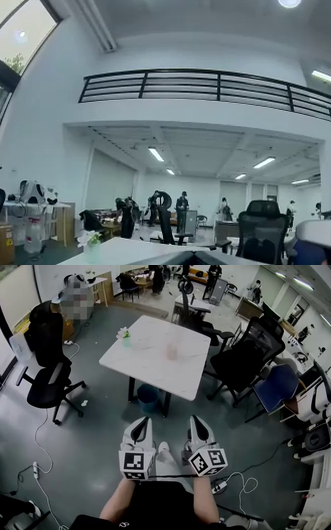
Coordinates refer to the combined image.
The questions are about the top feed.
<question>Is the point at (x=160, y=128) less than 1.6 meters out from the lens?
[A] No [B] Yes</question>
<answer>A</answer>
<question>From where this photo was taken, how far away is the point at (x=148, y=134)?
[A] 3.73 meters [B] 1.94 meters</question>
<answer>A</answer>
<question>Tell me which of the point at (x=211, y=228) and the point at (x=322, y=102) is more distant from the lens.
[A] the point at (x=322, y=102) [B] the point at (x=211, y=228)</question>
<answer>B</answer>
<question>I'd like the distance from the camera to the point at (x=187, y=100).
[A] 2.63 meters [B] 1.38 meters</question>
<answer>A</answer>
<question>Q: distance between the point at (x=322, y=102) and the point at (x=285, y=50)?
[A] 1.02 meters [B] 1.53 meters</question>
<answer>B</answer>
